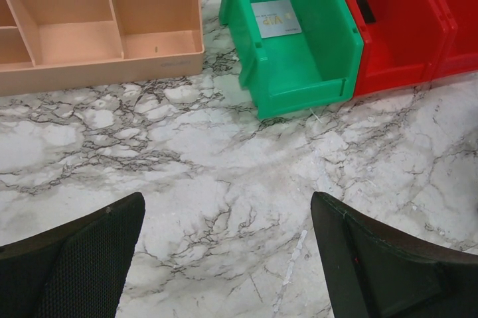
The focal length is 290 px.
**Depth reading at the peach organizer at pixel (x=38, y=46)?**
Approximately 28.5 cm

**What lateral offset do the fingertips have to make up to be aligned with the peach organizer?**
19.4 cm to the left

